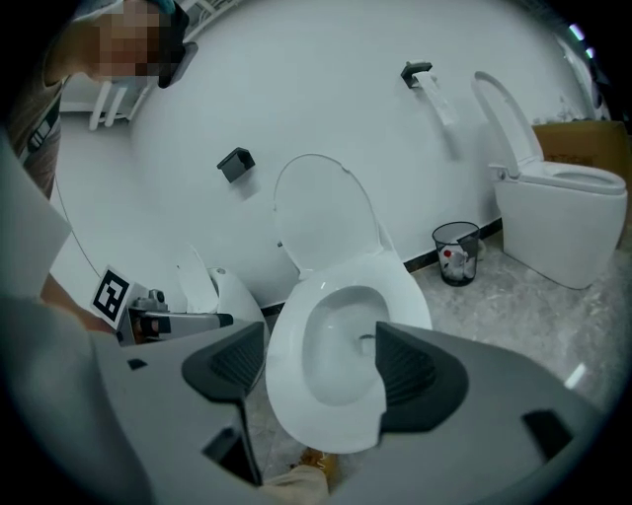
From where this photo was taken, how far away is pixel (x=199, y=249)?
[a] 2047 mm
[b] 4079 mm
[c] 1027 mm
c
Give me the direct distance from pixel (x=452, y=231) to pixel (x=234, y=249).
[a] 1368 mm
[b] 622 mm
a
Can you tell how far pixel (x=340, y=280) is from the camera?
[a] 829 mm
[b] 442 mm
b
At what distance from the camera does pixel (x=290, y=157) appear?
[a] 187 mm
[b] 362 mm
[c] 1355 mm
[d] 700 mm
d
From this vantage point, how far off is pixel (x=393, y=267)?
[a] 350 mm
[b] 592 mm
a
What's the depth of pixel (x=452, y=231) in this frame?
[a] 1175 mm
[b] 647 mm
b
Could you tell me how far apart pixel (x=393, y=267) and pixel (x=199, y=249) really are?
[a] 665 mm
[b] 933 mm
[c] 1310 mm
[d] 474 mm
c
